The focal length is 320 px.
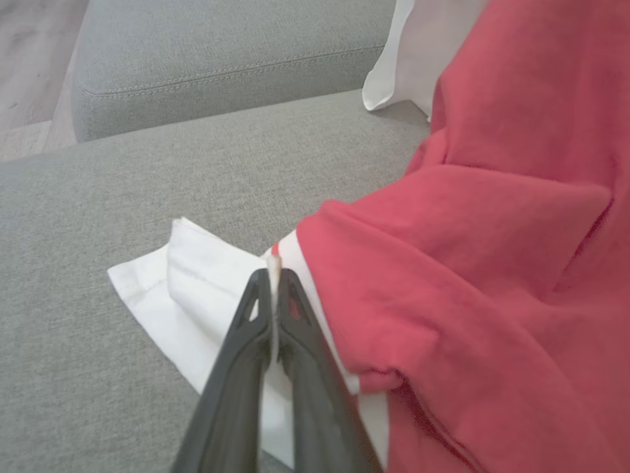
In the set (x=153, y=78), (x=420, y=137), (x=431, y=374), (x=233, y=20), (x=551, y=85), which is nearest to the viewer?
(x=431, y=374)

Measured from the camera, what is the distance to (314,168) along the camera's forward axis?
0.635 feet

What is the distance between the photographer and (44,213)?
16.7 centimetres

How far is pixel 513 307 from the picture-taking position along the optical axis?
105 mm

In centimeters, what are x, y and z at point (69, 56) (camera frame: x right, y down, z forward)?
(-92.3, -68.9, 110.5)

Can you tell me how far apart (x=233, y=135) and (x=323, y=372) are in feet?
0.627

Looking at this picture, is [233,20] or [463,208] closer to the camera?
[463,208]

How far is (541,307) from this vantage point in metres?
0.108

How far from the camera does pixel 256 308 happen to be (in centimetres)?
8.5

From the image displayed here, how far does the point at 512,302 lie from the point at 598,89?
0.293 feet

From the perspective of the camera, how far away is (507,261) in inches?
4.23

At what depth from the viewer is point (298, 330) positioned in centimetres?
7.7

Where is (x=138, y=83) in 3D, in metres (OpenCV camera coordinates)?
(-0.198, -0.173, 0.342)

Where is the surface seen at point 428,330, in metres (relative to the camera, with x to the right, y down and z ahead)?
(0.030, 0.025, 0.088)

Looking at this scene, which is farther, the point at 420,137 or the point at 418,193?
the point at 420,137

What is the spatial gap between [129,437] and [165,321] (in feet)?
0.140

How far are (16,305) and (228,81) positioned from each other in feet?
1.054

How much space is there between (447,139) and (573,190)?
1.77 inches

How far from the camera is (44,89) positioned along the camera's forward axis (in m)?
0.966

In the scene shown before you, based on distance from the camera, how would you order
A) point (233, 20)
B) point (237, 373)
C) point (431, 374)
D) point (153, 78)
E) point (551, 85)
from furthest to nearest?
point (233, 20), point (153, 78), point (551, 85), point (431, 374), point (237, 373)

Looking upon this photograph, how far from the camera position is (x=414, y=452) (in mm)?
91

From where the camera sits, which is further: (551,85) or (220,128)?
(220,128)

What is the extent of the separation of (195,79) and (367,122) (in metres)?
0.236
